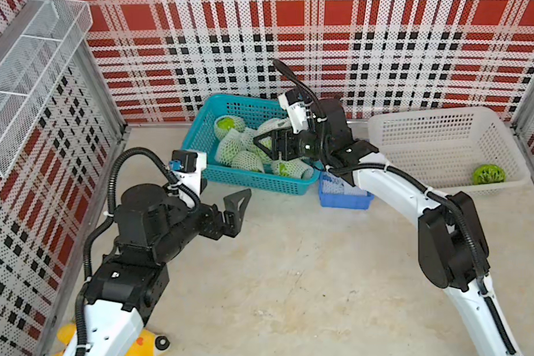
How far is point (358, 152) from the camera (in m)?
0.778
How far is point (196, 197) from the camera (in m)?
0.638
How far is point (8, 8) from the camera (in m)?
0.828
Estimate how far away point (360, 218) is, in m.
1.037
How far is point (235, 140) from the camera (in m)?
1.095
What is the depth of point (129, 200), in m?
0.560
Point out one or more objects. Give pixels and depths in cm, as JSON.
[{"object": "green custard apple", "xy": [484, 174], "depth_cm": 103.1}]
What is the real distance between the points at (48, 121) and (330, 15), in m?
0.693
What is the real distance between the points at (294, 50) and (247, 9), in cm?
16.2
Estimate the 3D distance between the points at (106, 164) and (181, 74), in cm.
34.4
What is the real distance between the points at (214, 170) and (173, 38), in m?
0.348
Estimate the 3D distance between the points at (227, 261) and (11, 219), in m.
0.436
